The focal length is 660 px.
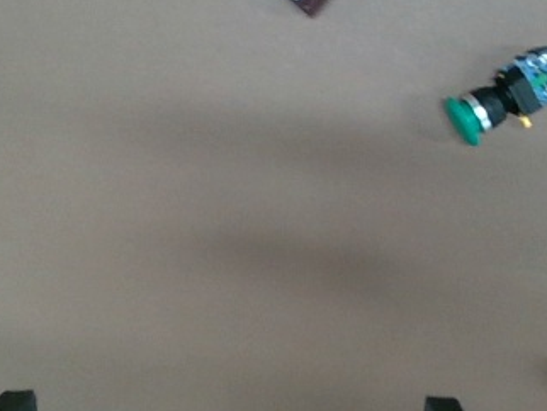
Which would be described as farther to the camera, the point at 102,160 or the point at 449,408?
the point at 102,160

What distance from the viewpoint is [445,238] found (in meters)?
0.488

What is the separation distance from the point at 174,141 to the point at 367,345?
216 mm

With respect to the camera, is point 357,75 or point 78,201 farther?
point 78,201

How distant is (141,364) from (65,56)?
249 mm

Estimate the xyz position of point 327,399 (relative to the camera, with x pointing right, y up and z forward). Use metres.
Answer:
(0.043, -0.154, 0.530)

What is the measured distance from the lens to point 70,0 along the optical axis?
471 mm

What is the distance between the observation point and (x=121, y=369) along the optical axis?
21.32 inches

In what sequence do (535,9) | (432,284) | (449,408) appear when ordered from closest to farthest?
(449,408) < (535,9) < (432,284)

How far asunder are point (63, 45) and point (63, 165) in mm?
91

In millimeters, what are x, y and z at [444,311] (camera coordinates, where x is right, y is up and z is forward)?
(130, -80, 502)

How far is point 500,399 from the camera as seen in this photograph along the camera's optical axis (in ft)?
1.692

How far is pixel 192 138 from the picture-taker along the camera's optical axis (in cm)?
48.7

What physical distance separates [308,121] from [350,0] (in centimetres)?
9.0

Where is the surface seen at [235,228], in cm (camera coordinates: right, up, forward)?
(-2.9, -1.7, 50.2)

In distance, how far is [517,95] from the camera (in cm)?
43.2

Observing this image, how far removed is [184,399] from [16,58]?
29.9cm

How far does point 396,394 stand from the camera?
20.60 inches

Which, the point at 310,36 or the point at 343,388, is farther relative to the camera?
the point at 343,388

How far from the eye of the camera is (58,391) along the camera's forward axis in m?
0.553

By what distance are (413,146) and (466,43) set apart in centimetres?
8.1

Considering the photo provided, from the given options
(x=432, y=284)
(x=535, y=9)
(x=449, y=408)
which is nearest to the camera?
(x=449, y=408)

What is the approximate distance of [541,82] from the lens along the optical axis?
0.428 meters
